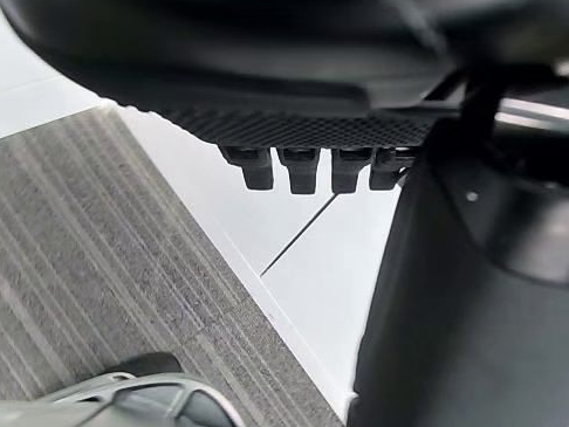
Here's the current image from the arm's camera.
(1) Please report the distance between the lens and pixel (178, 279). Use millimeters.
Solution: 595 mm
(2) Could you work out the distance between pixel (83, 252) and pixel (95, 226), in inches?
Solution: 1.7 in
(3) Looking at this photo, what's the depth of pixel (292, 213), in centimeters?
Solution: 37.5 cm
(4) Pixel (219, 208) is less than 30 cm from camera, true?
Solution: nope
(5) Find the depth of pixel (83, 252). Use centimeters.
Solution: 57.1 cm
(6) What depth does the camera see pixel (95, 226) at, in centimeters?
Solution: 59.0 cm
